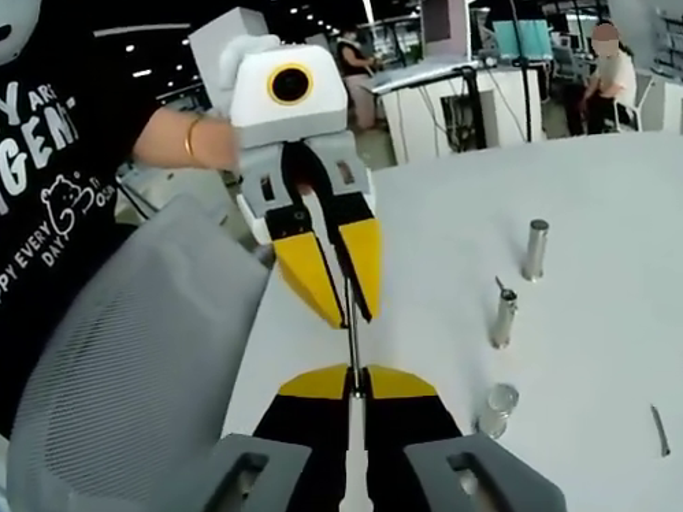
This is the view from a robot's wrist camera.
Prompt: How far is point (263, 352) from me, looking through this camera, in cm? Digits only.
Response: 29.0

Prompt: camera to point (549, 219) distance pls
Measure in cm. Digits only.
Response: 31.3

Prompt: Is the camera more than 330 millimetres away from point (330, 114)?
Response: No.

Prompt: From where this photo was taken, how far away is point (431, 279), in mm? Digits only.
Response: 307

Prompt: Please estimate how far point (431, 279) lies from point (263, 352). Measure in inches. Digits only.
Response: 7.8

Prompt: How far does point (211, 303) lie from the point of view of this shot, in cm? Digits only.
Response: 31.4

